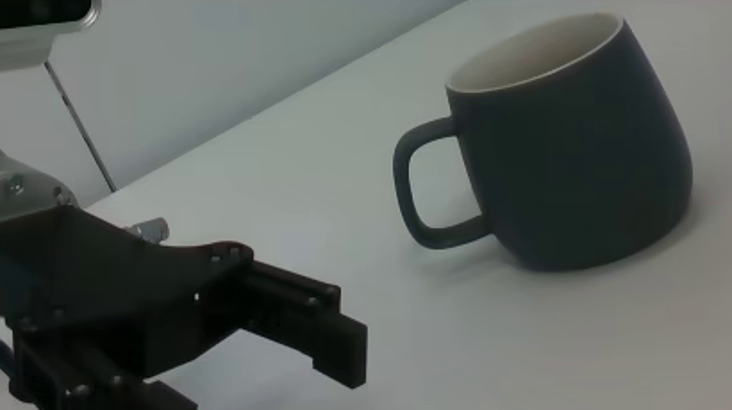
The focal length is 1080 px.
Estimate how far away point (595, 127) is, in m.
0.44
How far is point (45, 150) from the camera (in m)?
0.85
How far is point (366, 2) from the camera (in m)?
0.95
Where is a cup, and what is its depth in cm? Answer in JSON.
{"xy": [565, 125], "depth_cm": 44.2}
